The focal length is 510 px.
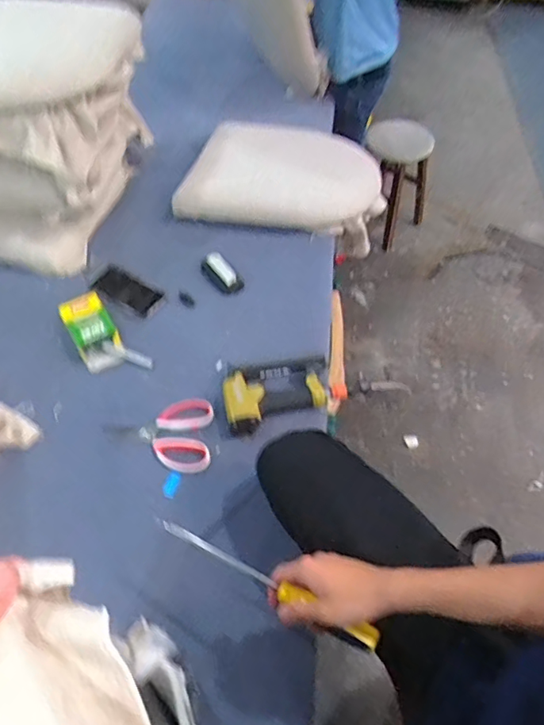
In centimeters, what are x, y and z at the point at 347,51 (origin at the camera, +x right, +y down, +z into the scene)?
(23.7, -97.3, 160.0)

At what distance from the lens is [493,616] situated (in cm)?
46.1

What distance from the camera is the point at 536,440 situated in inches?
64.08

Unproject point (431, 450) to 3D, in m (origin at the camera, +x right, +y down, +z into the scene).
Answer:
(0.519, 0.284, 1.661)

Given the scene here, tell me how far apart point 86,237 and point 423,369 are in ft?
4.025

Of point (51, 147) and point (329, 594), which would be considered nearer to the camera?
point (329, 594)

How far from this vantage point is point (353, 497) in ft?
2.114

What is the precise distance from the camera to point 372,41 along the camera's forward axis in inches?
61.48

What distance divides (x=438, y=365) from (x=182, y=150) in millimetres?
1123

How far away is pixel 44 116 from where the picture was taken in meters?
0.933

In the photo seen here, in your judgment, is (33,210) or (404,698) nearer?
(404,698)

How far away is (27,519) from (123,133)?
0.935m

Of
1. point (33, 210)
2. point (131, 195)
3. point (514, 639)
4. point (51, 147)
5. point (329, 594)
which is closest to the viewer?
point (514, 639)

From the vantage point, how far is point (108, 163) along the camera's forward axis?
3.911 feet

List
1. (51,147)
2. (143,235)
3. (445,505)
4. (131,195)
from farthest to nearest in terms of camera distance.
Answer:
(445,505) → (131,195) → (143,235) → (51,147)

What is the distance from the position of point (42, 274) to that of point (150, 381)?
14.42 inches

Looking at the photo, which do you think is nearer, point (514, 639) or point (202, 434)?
point (514, 639)

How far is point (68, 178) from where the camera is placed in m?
0.982

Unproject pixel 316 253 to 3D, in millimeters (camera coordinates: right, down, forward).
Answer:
(101, -246, 1156)

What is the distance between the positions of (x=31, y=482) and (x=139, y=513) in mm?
185

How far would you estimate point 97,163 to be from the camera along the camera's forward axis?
1100mm

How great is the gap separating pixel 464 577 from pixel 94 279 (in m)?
0.903

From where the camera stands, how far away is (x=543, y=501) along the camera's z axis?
1.522 m
